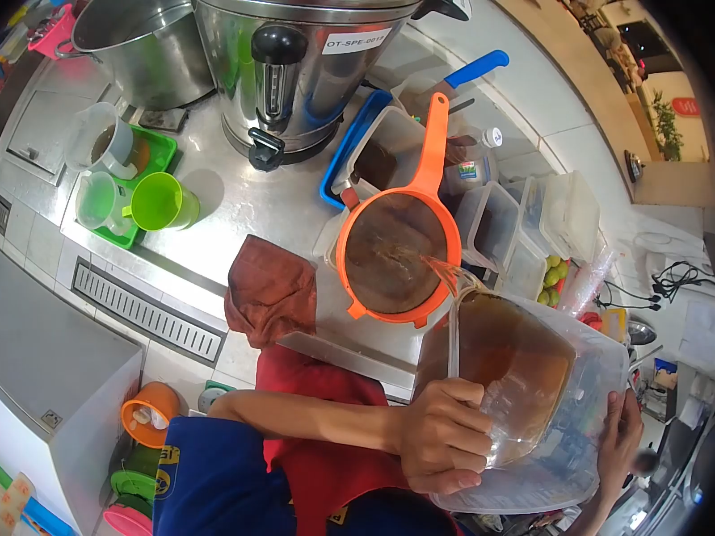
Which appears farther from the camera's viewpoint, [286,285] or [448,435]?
[286,285]

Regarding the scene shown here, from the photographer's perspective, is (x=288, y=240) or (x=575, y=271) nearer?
(x=288, y=240)

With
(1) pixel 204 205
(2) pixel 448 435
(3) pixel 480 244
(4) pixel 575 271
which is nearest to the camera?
(2) pixel 448 435

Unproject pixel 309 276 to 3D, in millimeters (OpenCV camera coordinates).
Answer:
(-90, 15, 505)

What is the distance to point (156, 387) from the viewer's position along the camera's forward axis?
1183 millimetres

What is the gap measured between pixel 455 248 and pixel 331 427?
28.7 cm

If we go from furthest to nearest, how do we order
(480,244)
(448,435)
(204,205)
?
(480,244) → (204,205) → (448,435)

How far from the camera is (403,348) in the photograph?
58.9 centimetres

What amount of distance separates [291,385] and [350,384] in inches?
4.80

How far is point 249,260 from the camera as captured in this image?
48.2 cm

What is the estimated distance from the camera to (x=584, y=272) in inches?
24.34

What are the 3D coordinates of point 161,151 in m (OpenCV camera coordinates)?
(-0.384, -0.247, 0.409)

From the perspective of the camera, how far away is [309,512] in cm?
16.0

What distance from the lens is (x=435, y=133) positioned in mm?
328

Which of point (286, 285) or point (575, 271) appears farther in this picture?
point (575, 271)

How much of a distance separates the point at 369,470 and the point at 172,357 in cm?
148.7

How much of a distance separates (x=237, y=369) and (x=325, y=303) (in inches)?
45.09

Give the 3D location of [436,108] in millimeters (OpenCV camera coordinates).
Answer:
(116, -227, 329)

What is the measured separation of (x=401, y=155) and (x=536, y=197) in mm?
302

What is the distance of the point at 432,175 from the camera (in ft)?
1.110

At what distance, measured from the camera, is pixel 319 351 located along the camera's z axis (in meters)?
0.531

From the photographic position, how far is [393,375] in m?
0.576

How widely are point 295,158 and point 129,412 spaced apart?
1638 mm
